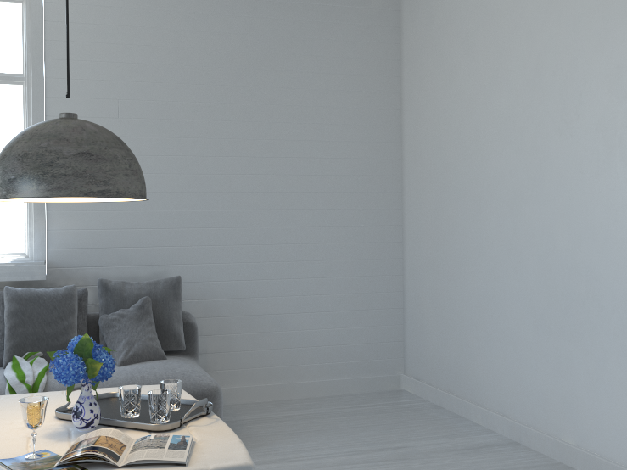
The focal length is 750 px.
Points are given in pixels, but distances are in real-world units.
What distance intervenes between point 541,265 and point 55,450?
3.34 metres

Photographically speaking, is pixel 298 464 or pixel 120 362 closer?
pixel 298 464

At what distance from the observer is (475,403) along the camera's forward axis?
5.68m

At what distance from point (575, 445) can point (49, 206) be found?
4.09 meters

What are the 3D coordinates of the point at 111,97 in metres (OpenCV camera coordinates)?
(-1.61, -1.09, 5.92)

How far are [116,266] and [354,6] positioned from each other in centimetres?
304

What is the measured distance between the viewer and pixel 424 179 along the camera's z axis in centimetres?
636

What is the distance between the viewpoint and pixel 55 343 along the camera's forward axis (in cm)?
513

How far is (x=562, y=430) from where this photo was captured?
473cm

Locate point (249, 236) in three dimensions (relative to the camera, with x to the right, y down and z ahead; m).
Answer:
(-0.54, 0.01, 6.31)

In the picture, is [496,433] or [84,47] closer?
[496,433]

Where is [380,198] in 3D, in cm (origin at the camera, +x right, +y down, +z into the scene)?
(59, -33, 671)

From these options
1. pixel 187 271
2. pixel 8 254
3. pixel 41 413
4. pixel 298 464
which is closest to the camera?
pixel 41 413

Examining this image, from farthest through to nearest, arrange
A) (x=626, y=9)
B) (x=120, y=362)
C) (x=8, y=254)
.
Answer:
(x=8, y=254)
(x=120, y=362)
(x=626, y=9)

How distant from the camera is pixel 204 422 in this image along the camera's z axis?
9.71ft

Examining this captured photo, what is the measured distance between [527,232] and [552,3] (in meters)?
1.46

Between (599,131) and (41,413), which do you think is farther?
(599,131)

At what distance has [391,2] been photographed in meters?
6.72

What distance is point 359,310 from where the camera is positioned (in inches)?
262

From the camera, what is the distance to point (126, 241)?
598 centimetres

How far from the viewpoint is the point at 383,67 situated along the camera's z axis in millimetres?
6703

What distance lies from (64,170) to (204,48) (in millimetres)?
3849

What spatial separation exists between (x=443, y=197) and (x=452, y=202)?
0.15 m
